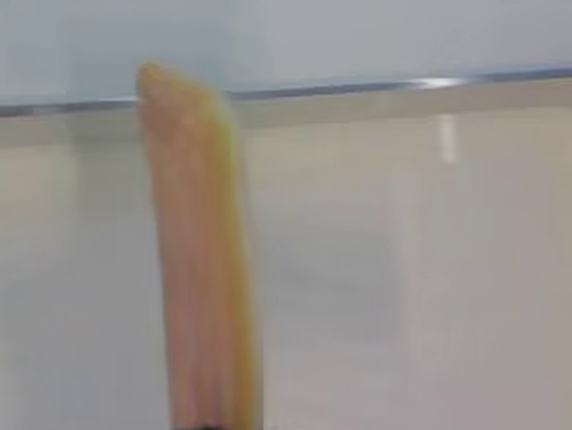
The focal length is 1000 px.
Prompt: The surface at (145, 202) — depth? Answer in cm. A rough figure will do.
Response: 31 centimetres from the camera.

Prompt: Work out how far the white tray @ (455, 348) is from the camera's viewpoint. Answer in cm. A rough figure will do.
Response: 34 centimetres.

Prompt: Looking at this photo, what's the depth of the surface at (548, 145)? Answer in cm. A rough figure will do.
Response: I'd estimate 34 centimetres.

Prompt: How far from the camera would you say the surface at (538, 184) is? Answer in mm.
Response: Roughly 344 millimetres from the viewpoint.

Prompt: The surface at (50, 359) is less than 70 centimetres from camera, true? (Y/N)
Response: Y

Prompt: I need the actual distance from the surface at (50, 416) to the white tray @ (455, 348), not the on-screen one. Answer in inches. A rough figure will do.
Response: I'd say 5 inches.

